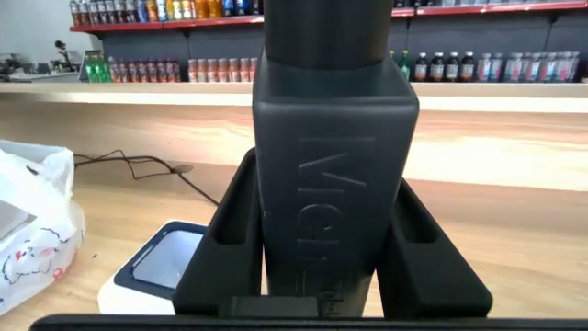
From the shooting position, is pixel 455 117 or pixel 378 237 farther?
pixel 455 117

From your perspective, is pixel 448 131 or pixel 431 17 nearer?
pixel 448 131

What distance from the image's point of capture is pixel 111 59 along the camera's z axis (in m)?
2.128

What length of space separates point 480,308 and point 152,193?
579mm

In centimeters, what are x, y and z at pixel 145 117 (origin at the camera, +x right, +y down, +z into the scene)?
(-32.6, -11.1, 66.9)

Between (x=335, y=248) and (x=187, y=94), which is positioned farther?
(x=187, y=94)

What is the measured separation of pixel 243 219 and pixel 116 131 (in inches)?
29.13

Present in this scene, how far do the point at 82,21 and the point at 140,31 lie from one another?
0.353 m

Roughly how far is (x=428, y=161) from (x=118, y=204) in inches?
21.92

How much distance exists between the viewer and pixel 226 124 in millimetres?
626

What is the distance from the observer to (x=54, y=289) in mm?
349

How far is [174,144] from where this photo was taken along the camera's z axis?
2.230 ft

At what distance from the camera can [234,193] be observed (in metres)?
0.098

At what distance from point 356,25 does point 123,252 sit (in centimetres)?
44.5

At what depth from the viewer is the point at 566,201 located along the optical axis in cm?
47.8

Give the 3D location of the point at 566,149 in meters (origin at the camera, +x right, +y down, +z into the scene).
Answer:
(0.438, -0.029, 0.479)

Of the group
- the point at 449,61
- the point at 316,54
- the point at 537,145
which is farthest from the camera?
the point at 449,61

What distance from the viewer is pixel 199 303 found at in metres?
0.064

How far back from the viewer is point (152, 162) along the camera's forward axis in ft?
2.256

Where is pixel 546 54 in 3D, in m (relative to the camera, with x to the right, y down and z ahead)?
(1.309, -0.582, 1.542)

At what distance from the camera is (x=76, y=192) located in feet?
1.892

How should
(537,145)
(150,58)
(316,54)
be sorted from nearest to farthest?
(316,54) < (537,145) < (150,58)

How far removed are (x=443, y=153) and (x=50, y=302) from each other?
597 millimetres
